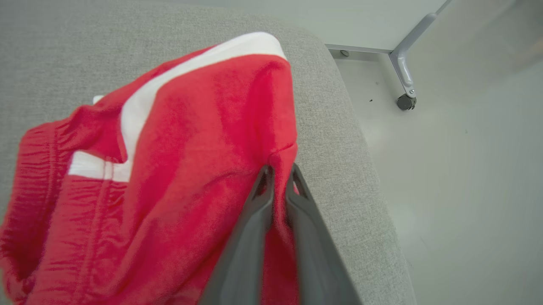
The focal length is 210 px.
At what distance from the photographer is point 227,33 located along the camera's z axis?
0.708 feet

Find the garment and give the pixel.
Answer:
(169,169)

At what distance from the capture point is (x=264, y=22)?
9.55 inches

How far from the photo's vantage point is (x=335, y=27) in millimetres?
622

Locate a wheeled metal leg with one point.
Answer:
(404, 99)

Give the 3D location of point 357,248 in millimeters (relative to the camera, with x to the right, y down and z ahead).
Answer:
(67, 76, 161)

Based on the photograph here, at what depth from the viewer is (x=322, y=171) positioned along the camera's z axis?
0.593 feet

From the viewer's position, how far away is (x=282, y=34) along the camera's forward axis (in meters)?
0.25

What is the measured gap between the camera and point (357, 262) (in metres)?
0.16

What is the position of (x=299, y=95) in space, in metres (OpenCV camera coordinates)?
(0.029, -0.057, 0.212)

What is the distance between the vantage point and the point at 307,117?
0.663 feet

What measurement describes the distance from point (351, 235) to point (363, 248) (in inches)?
0.51

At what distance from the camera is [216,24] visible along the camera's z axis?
0.21 m
